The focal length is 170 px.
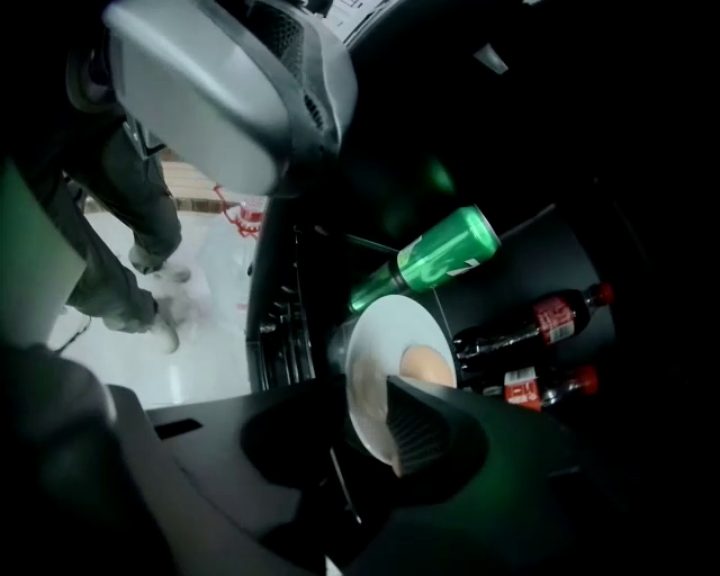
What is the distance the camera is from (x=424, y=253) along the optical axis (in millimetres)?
184

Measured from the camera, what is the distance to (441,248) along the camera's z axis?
17.0 cm

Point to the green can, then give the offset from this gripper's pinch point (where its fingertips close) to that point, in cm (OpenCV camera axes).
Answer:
(433, 260), offset (8.5, -8.7, 7.2)

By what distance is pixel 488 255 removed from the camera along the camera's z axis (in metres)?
0.153

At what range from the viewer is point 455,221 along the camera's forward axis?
15.8cm

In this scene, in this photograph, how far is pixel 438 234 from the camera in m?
0.172

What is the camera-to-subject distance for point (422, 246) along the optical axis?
0.609 feet

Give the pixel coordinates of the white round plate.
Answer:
[370,361]

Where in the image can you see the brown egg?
(425,363)

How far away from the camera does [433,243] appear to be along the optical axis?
6.89 inches
